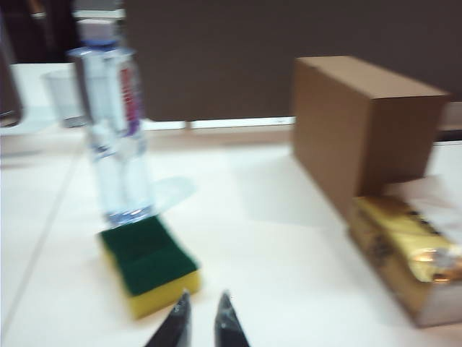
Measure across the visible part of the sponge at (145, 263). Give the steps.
Actual size: about 6.2 cm
Edges: (120, 275), (180, 248)
Size in the image = sqrt((180 - 120)^2 + (275 - 248)^2) = 66 px
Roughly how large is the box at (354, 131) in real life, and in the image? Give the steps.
Actual size: about 19.8 cm
Edges: (331, 202), (376, 66)
Size in the image = sqrt((376 - 331)^2 + (202 - 66)^2) = 143 px
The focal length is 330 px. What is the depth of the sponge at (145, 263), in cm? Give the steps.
Depth = focal length * actual size / size in the image = 330 * 6.2 / 66 = 31.0 cm
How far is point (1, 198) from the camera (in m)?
0.456
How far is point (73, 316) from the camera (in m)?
0.296
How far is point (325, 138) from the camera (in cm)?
46.1
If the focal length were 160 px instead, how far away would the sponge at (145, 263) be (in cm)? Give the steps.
Depth = focal length * actual size / size in the image = 160 * 6.2 / 66 = 15.0 cm
